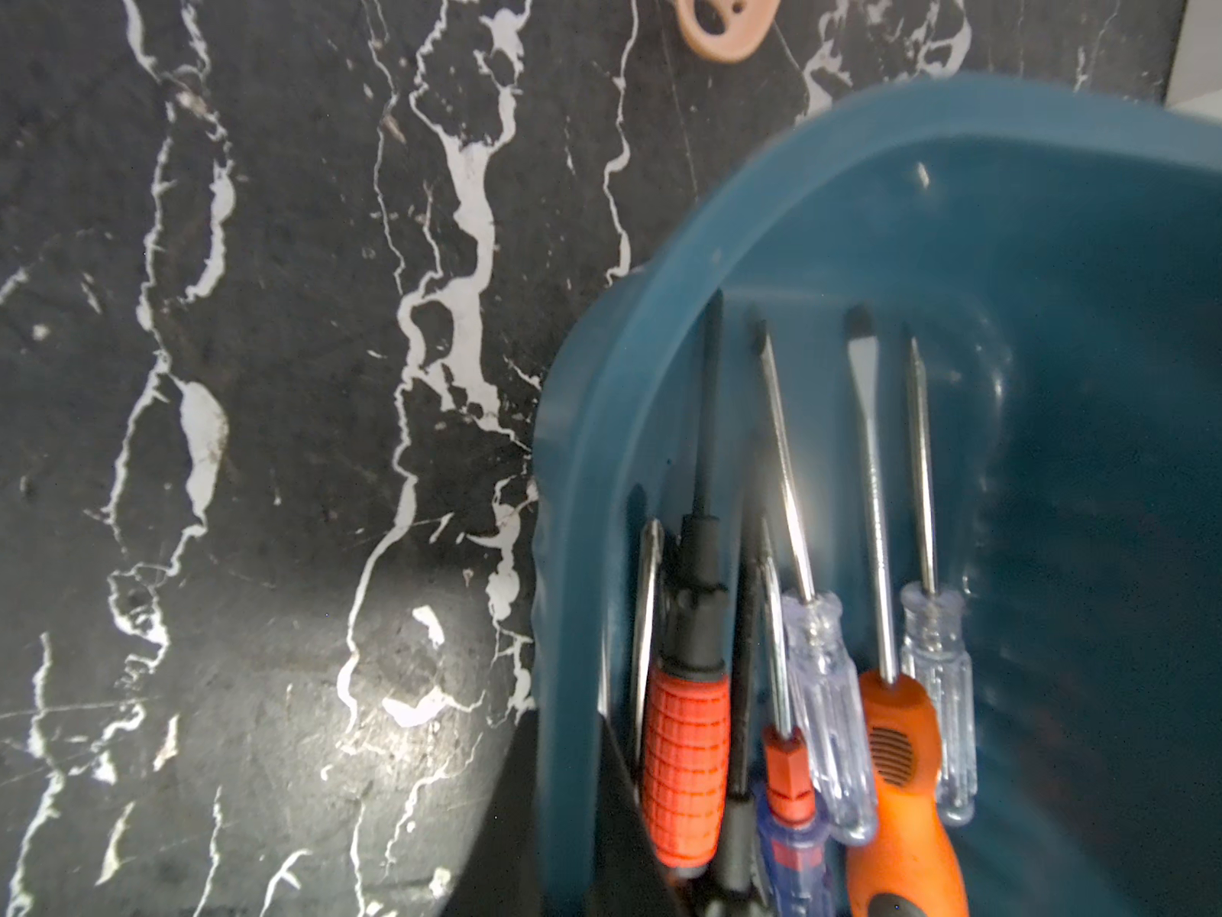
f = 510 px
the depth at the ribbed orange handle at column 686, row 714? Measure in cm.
The depth is 11.9 cm.
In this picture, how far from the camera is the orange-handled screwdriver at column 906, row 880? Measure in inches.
About 5.5 in from the camera.
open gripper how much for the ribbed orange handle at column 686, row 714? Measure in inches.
Roughly 0.8 in.
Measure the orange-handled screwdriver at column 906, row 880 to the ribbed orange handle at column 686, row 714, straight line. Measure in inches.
The distance is about 3.4 in.
